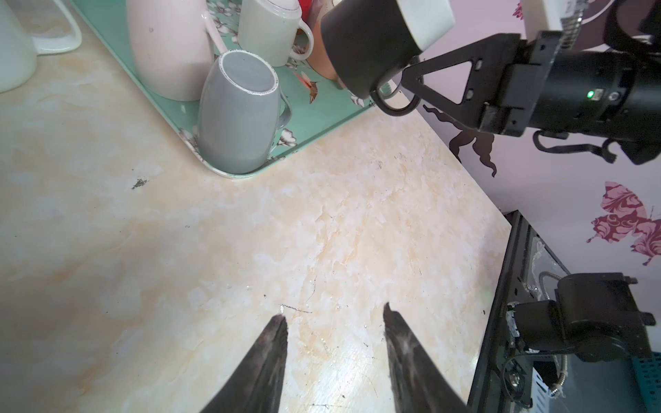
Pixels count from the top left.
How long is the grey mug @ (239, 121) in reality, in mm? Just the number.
115
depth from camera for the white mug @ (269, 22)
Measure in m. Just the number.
0.326
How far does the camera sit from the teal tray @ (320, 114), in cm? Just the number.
39.0
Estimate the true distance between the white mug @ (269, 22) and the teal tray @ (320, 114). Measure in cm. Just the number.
13.7
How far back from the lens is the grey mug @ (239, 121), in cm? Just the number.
21.3
